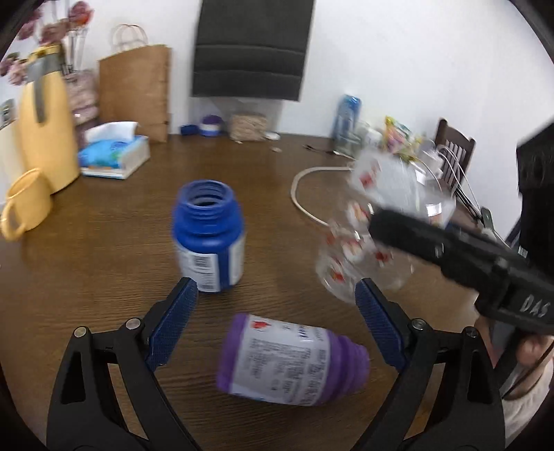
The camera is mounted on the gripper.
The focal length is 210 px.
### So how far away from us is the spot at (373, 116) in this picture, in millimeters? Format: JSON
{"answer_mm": 660}

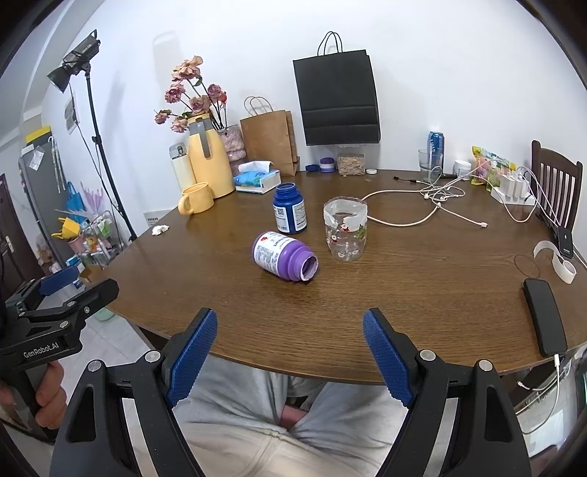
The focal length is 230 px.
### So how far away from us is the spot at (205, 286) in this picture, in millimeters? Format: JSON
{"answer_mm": 375}

